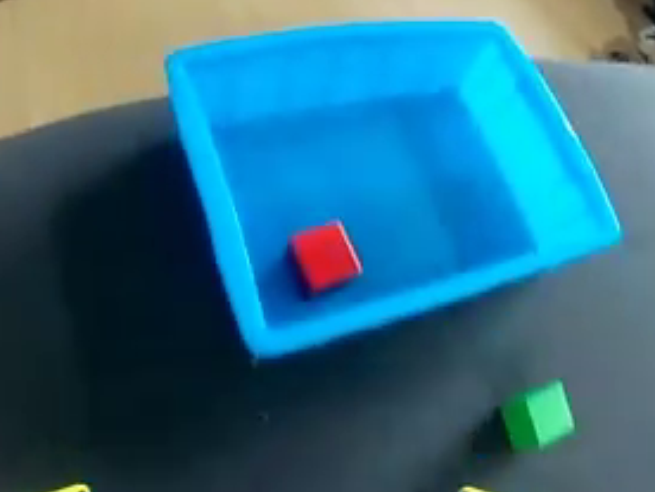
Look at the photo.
Prompt: Set the gripper width for the small red cube at (326, 255): how wide is it?
Response: roughly 32 millimetres

Prompt: How do the blue plastic box at (421, 134) and the small red cube at (326, 255) compare, which is closer to the camera?
Response: the small red cube

